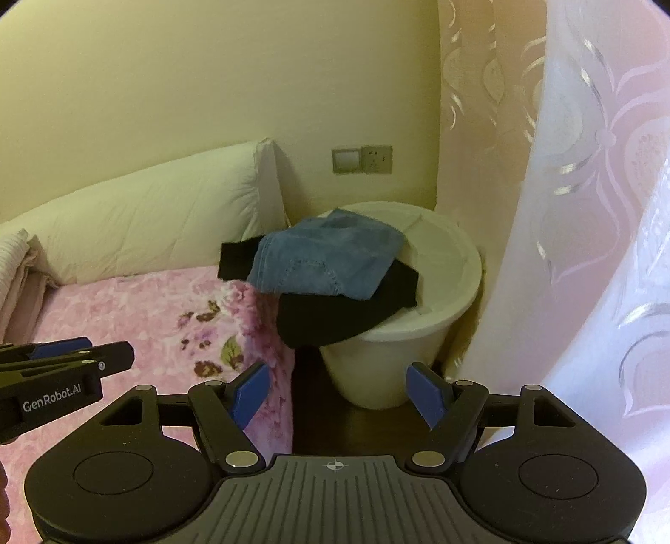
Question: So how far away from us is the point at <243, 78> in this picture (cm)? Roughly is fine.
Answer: 68 centimetres

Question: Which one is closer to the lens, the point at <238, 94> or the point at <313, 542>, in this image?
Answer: the point at <313, 542>

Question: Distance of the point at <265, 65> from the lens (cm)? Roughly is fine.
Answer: 66 centimetres

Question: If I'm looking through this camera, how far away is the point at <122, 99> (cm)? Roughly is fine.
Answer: 67 centimetres

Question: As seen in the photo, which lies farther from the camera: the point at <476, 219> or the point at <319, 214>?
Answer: the point at <319, 214>

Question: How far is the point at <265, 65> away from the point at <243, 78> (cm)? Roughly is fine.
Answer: 7 centimetres

